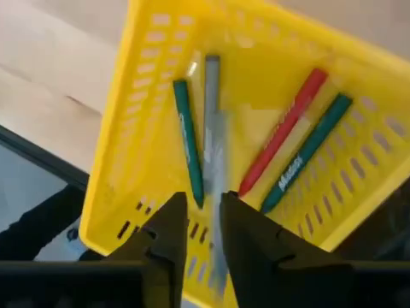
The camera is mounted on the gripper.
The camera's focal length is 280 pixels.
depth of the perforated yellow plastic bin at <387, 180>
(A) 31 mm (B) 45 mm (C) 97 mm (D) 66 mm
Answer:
(C)
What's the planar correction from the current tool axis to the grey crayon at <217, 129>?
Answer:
right by 12 mm, up by 13 mm
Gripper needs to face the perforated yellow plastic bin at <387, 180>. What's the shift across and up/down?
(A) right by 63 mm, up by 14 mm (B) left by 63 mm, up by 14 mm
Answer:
(A)
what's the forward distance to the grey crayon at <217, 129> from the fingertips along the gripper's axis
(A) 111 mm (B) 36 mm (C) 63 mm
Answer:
(C)
